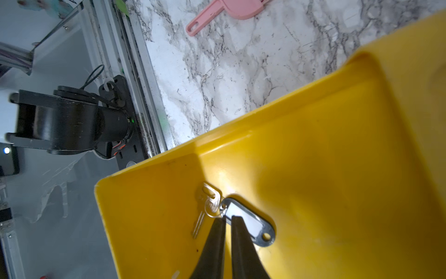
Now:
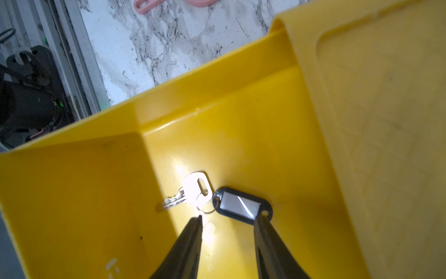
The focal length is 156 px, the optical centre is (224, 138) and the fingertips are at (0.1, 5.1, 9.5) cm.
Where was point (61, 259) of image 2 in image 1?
[142, 269]
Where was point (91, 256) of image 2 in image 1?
[162, 267]
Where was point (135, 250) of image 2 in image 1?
[194, 264]
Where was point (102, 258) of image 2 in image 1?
[168, 269]
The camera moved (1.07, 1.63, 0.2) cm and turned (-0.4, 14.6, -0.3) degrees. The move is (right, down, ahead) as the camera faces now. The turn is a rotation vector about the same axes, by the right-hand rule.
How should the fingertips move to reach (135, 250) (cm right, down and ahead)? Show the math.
In image 1: (194, 264)
Lens distortion: small, but non-square pixels can throw off triangulation
Depth by eye ≈ 12.5 cm
Right of the camera ≈ -7.2 cm
Down from the camera ≈ 8.4 cm
From the fingertips = (right, down, depth) - fingertips = (-7.2, 8.4, 12.5) - (0.1, 5.1, 9.5) = (-7.3, 3.3, 3.0) cm
Is that point where the fingertips would close? no
